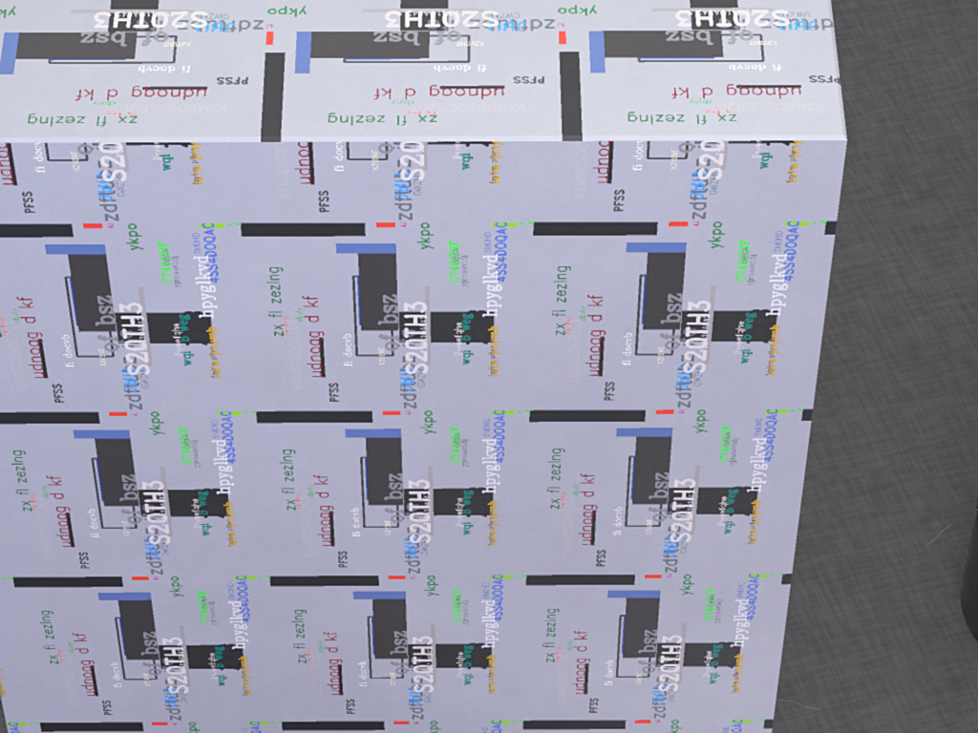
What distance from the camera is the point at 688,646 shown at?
78.2 cm

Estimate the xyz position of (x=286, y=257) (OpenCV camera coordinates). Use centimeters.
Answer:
(-4.4, -2.3, 67.3)

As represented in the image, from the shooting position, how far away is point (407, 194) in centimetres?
65.8

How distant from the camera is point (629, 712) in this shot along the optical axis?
2.637 ft

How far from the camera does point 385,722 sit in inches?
31.74

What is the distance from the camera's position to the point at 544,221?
0.665 m

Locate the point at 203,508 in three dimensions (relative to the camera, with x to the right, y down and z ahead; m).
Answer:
(-0.067, 0.033, 0.738)

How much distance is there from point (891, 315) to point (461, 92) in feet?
1.260

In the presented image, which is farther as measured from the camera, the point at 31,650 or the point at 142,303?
the point at 31,650

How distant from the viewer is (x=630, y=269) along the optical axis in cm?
67.6

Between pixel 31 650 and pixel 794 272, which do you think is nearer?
pixel 794 272

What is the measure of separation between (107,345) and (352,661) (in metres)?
0.131

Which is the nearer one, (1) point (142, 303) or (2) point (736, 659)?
(1) point (142, 303)

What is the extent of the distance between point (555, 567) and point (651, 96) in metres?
0.148

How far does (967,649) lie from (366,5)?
344mm

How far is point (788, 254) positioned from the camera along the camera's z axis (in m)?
0.673

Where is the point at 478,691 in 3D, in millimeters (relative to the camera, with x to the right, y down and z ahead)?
(-3, 83, 796)

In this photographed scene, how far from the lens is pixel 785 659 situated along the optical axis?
3.027 ft

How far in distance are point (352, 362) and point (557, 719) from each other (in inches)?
5.86

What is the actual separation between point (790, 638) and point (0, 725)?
23.3cm

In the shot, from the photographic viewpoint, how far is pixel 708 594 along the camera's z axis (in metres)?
0.766
